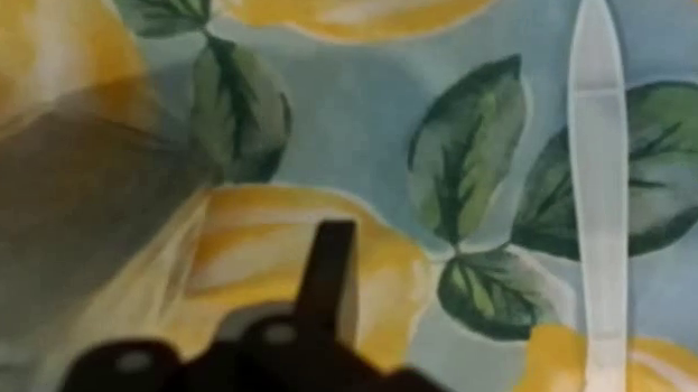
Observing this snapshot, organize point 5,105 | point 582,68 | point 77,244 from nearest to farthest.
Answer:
point 77,244
point 582,68
point 5,105

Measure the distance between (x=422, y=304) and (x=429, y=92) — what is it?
0.165 ft

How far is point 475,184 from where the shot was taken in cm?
17.8

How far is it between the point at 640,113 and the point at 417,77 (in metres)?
0.05

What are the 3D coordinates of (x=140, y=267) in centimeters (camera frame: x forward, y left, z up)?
(15.0, 3.6, -1.2)

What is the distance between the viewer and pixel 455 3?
0.541 ft

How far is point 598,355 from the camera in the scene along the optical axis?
0.19m

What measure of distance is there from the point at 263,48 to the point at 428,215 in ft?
0.17

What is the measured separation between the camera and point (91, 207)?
0.15m

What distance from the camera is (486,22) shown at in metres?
0.17

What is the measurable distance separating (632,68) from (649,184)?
0.03 metres

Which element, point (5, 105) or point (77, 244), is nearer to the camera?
point (77, 244)

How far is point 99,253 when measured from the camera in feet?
0.48

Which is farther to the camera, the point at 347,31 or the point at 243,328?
the point at 347,31

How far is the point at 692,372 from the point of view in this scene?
0.19m

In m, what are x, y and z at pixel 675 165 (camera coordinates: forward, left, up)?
(0.170, -0.070, 0.007)

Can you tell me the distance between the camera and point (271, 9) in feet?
0.56

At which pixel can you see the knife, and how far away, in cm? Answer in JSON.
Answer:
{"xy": [599, 189], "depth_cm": 17.4}
